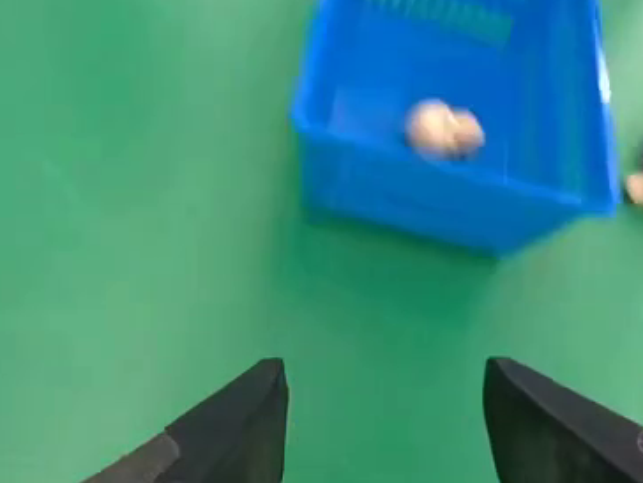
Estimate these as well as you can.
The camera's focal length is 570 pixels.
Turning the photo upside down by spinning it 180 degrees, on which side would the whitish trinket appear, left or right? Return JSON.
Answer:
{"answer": "left"}
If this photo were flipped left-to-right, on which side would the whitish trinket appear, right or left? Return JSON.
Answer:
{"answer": "left"}
